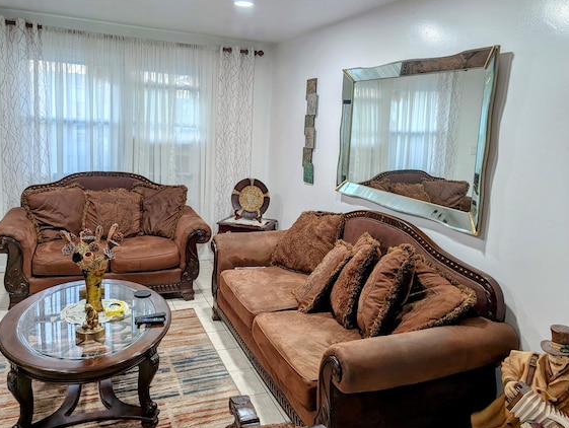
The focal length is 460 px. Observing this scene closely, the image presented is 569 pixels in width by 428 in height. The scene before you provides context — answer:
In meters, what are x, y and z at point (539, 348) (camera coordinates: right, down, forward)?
(1.20, 0.63, 2.17)

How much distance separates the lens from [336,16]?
3.65m

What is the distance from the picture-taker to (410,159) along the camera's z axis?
3.03 m

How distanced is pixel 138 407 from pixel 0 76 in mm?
3426

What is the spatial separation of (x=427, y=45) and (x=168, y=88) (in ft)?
9.45

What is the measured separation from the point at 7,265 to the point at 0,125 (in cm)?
153

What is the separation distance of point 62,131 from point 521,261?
413 centimetres

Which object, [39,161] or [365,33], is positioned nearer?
[365,33]

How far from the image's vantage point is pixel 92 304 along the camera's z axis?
2506 millimetres

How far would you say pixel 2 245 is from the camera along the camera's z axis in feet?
11.5

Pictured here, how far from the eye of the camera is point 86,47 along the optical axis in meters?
4.47

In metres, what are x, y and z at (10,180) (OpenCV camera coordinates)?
(-2.56, -0.32, 4.40)

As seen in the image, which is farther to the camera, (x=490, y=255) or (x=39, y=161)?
(x=39, y=161)

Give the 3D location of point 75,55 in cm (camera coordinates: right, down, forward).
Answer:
(-199, -152, 445)

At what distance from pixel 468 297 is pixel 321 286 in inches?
35.9

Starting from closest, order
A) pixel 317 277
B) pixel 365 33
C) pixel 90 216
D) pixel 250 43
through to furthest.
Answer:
pixel 317 277, pixel 365 33, pixel 90 216, pixel 250 43

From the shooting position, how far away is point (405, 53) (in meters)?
3.07

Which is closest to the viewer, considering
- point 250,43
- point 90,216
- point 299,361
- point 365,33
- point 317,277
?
point 299,361

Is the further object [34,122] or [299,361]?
[34,122]

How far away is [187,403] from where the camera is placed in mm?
2632

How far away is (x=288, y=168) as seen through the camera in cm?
491

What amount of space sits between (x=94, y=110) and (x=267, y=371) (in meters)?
3.24

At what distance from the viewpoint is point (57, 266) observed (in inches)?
146
